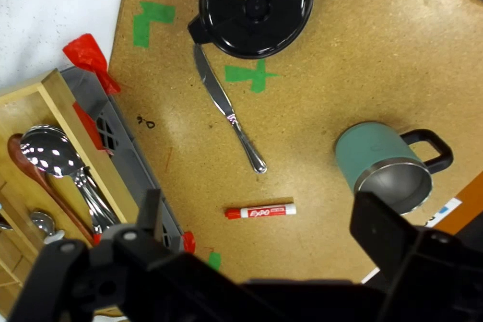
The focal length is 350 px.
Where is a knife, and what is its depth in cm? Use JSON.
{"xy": [229, 113], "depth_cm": 54.0}
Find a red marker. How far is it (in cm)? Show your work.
Pixel: (262, 211)
Endpoints: (224, 214), (295, 208)
Span in the image = √((295 - 224)² + (214 - 208)²) = 71 px
True span ≈ 12.7 cm
Distance from the camera = focal length · true span / span in the image = 350 · 12.7 / 71 = 62.6 cm
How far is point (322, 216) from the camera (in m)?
0.646
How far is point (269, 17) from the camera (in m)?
0.394
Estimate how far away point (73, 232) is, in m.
0.542
